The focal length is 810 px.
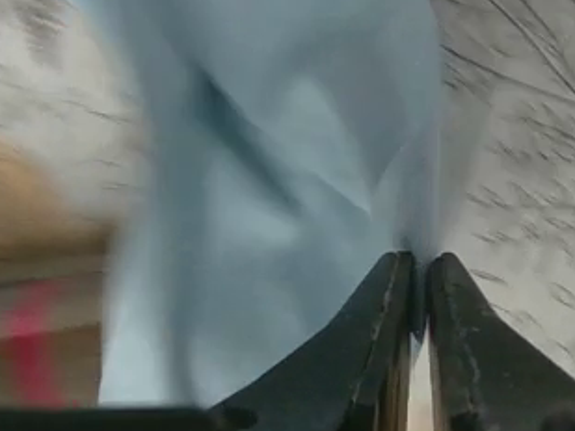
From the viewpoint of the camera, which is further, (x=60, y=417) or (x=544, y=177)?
(x=544, y=177)

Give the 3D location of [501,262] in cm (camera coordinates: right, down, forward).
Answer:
(5.2, 1.2, 19.0)

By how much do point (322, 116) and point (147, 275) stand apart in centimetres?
5.7

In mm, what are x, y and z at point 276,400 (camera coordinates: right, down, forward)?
(-1, 19, 83)

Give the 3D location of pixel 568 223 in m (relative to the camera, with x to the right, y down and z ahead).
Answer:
(0.066, 0.002, 0.181)

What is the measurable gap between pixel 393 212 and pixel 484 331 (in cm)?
7.8

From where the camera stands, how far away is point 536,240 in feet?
0.608

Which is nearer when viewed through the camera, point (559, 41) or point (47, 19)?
point (559, 41)

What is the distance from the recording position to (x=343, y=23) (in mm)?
177

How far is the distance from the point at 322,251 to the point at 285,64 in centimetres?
4.3

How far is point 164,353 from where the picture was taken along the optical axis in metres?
0.193

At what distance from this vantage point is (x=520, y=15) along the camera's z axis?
0.169m

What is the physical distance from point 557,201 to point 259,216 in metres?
0.069

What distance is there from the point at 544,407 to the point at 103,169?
157 mm

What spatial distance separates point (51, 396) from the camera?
0.193 meters

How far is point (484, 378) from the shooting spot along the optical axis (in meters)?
0.086

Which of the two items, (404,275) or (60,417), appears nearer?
(60,417)

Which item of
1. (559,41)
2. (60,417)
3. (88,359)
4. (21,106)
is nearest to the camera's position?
(60,417)

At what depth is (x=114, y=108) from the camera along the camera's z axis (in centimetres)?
20.7

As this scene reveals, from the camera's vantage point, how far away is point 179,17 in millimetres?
189

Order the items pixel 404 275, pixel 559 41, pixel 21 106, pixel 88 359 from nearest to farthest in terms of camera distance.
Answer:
pixel 404 275, pixel 559 41, pixel 88 359, pixel 21 106

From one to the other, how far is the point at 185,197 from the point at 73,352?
4.2 centimetres

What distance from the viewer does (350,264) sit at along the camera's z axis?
0.183 meters
